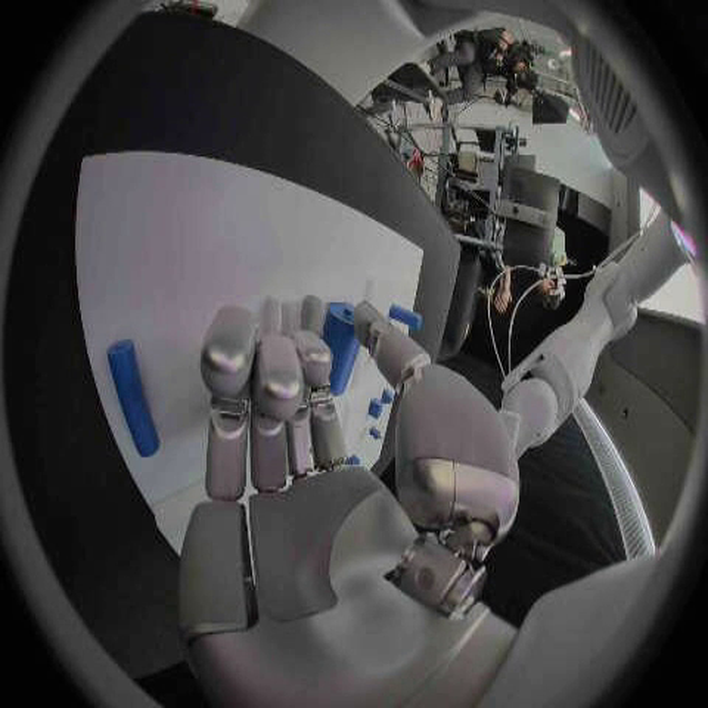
**What distance is pixel (250, 250) from the camera at? Tell me briefly.**
Looks like 101 millimeters.

**Depth reading at pixel (185, 424)? Tell me briefly.**
Depth: 95 millimeters.

**I'm checking: pixel (390, 227) further than 100 millimeters from the camera?**
Yes

**How far does pixel (229, 208) lie from the point of view of this shot? Tell me briefly.**
Roughly 84 millimeters.

**What distance separates pixel (295, 224) from pixel (250, 250)? Tell me briefly.**
35 millimeters or so.

